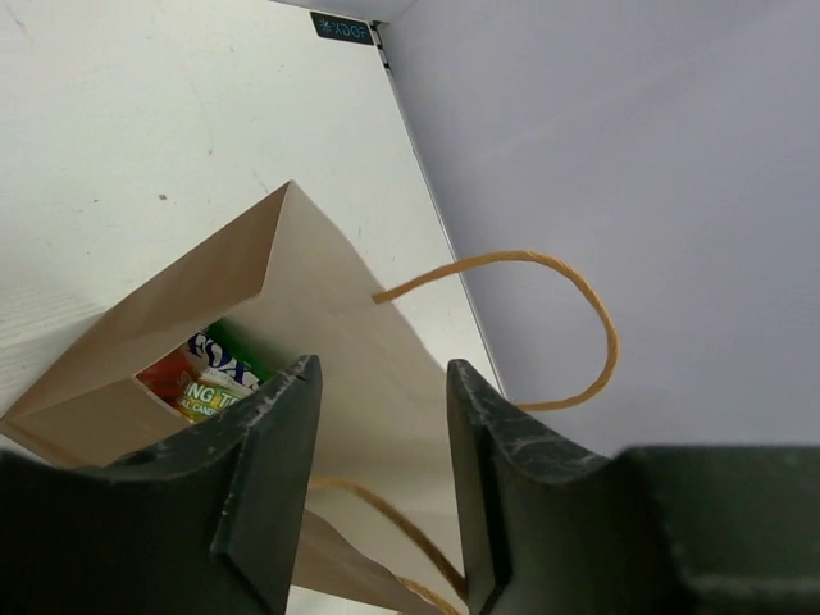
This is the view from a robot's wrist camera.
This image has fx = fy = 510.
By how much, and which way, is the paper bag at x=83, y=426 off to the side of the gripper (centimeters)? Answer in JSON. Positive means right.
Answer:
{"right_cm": -14.0}
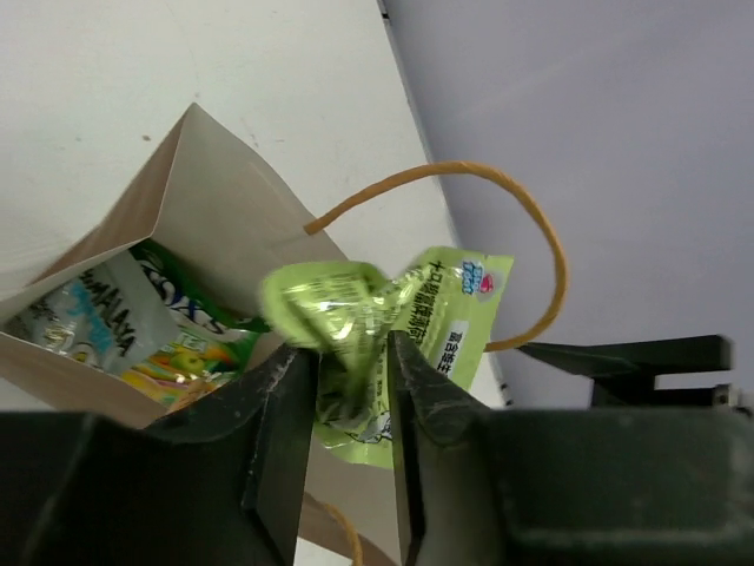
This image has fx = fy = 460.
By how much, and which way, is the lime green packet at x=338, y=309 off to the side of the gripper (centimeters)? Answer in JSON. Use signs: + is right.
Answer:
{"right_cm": -0.3}
